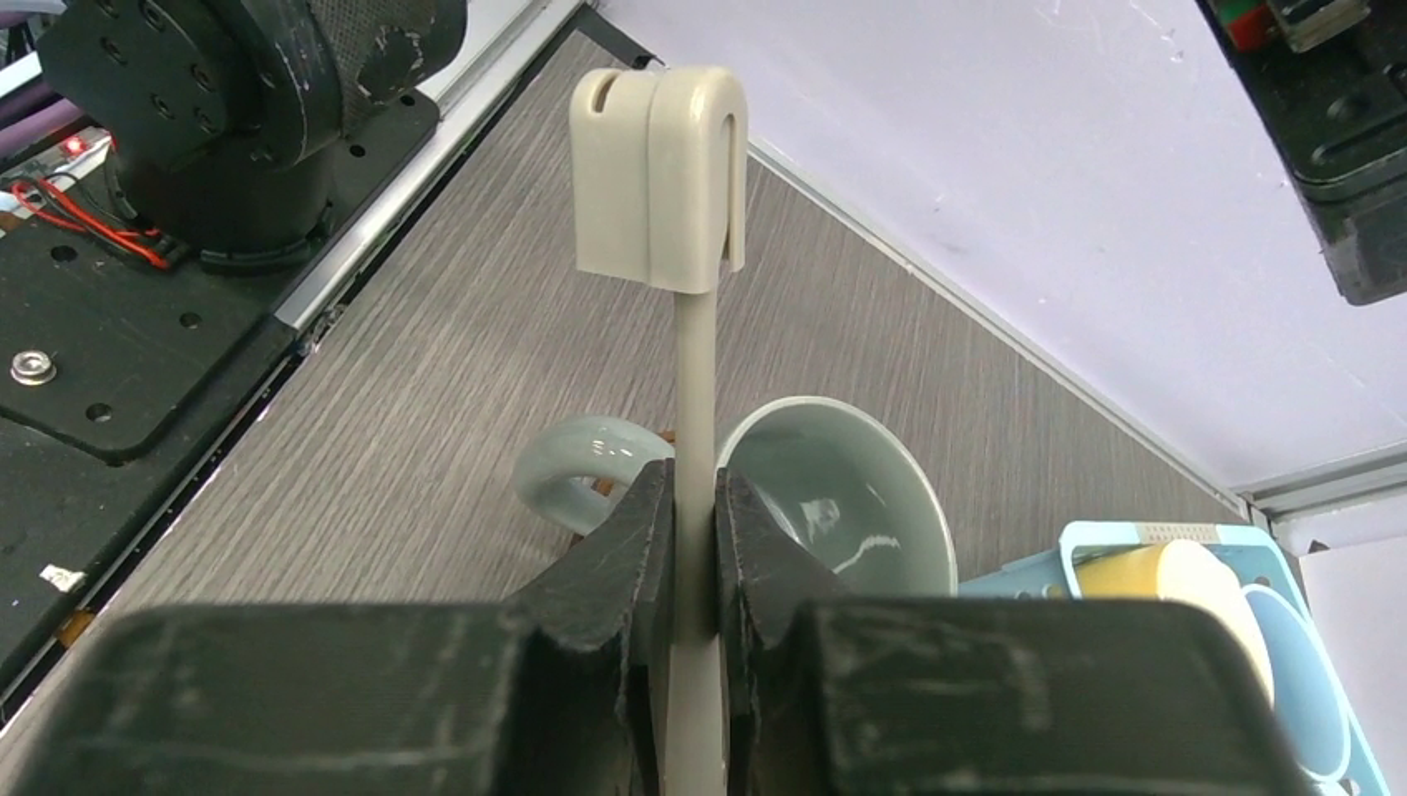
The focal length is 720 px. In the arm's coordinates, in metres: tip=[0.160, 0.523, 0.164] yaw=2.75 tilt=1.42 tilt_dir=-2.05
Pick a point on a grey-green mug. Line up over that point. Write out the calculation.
Grey-green mug: pixel (833, 471)
Spot straight below the gripper: (485, 615)
Error right in the image ≈ 0.086 m
Error up in the image ≈ 0.042 m
Image right, in the arm's axes = (cos(yaw), sin(yaw)) = (cos(2.75), sin(2.75)) = (-0.924, 0.382)
Image up, in the arm's axes = (-sin(yaw), cos(yaw)) = (-0.382, -0.924)
Move = error right × image right + error up × image up = 0.086 × (-0.924, 0.382) + 0.042 × (-0.382, -0.924) = (-0.096, -0.006) m
New position = tip + move = (0.160, 0.523) + (-0.096, -0.006) = (0.064, 0.517) m
Length of the move = √((-0.096)² + (-0.006)²) = 0.096 m
Already lined up (within 0.02 m)? 0.096 ≥ 0.02, so no
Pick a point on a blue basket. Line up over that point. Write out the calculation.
Blue basket: pixel (1037, 576)
Spot straight below the gripper: (485, 615)
Error right in the image ≈ 0.218 m
Error up in the image ≈ 0.030 m
Image right, in the arm's axes = (cos(yaw), sin(yaw)) = (cos(2.75), sin(2.75)) = (-0.924, 0.382)
Image up, in the arm's axes = (-sin(yaw), cos(yaw)) = (-0.382, -0.924)
Move = error right × image right + error up × image up = 0.218 × (-0.924, 0.382) + 0.030 × (-0.382, -0.924) = (-0.213, 0.056) m
New position = tip + move = (0.160, 0.523) + (-0.213, 0.056) = (-0.053, 0.579) m
Length of the move = √((-0.213)² + 0.056²) = 0.220 m
Already lined up (within 0.02 m)? 0.220 ≥ 0.02, so no
